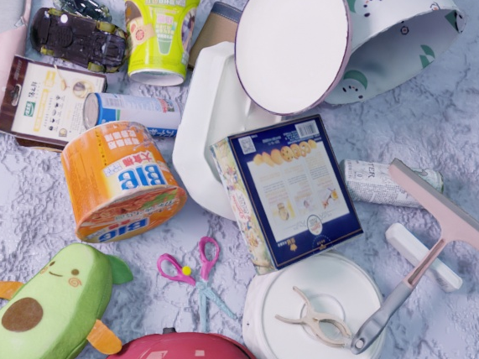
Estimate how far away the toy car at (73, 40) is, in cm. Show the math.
Edge pixels: (31, 29), (126, 54)
Real span parallel to the image plane ≈ 13.7 cm
Apparent span = sqrt((126 - 31)^2 + (54 - 29)^2) = 98 px
Focal length ≈ 770 px
Depth = focal length * real span / apparent span = 770 * 13.7 / 98 = 107.6 cm
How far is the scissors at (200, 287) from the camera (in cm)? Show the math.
Edge pixels: (201, 237), (236, 320)
Real span parallel to the image plane ≈ 12.2 cm
Apparent span = sqrt((236 - 201)^2 + (320 - 237)^2) = 90 px
Depth = focal length * real span / apparent span = 770 * 12.2 / 90 = 104.4 cm
